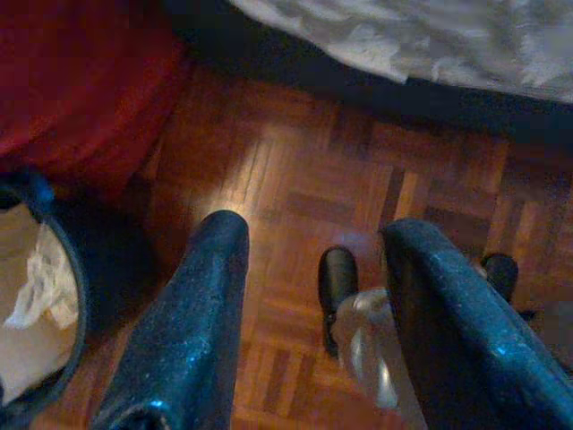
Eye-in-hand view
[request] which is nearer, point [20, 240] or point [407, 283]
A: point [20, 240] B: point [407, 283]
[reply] B
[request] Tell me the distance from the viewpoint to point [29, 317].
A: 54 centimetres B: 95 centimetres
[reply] A
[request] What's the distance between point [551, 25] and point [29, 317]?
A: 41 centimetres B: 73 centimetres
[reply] B
